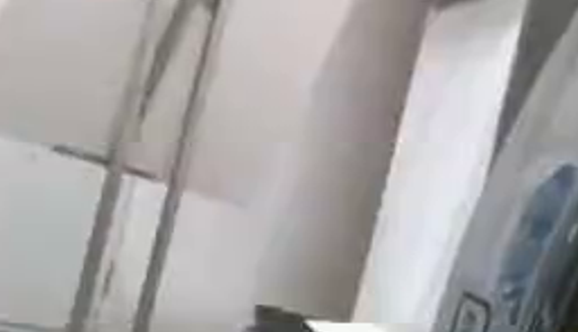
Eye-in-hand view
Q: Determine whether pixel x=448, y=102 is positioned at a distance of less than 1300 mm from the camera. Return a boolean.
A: false
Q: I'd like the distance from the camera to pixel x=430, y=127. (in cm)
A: 198.3 cm
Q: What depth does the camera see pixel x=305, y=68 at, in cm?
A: 160.7 cm
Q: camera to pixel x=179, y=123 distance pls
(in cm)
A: 148.7 cm
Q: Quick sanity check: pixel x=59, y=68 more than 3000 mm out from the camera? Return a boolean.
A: false
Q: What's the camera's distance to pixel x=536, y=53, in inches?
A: 12.4 in
